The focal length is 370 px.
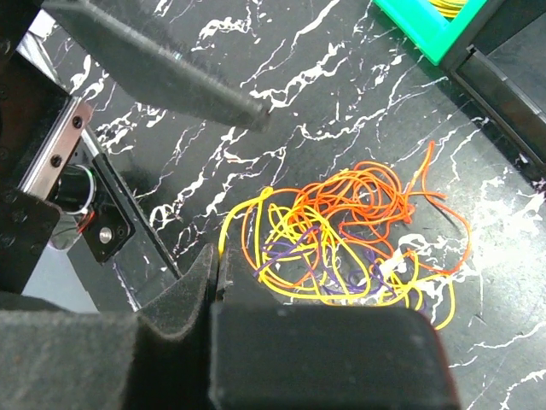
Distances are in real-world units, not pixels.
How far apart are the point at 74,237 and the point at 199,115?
41.3 cm

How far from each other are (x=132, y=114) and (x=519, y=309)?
444 millimetres

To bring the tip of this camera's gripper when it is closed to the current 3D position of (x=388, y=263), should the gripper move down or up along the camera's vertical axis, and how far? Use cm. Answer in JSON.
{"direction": "down", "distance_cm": 3.1}

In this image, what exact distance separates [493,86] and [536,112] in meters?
0.033

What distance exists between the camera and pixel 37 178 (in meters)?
0.147

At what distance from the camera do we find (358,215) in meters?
0.341

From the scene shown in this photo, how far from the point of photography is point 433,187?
0.321 metres

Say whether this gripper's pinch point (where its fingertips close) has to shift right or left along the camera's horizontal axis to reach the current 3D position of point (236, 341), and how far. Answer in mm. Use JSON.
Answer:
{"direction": "right", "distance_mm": 18}

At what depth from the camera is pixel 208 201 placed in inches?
15.84

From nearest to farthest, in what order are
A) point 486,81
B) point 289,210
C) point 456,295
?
point 486,81 → point 456,295 → point 289,210

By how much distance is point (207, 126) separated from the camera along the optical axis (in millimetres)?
412

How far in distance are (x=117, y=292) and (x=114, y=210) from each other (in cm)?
10.2

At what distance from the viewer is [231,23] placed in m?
0.414

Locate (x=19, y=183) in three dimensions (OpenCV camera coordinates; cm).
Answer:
(-10.7, -0.9, 14.6)

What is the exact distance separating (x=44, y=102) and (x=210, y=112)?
7.6cm

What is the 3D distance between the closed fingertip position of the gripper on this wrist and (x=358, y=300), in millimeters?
219

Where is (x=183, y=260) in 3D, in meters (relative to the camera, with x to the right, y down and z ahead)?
(-0.100, 0.062, 0.407)

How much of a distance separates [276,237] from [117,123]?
267mm

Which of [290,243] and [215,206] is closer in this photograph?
[290,243]

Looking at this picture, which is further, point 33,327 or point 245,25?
point 245,25

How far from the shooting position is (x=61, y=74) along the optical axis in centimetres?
52.0

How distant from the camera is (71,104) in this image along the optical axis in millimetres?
157

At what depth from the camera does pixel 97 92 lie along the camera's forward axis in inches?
19.15

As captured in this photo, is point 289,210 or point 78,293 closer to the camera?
point 289,210

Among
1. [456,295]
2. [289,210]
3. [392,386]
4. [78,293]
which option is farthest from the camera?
[78,293]

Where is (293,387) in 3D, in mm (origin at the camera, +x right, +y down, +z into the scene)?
(2, 15, 30)

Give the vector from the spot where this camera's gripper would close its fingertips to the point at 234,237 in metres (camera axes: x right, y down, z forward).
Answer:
(-0.020, 0.014, 0.238)
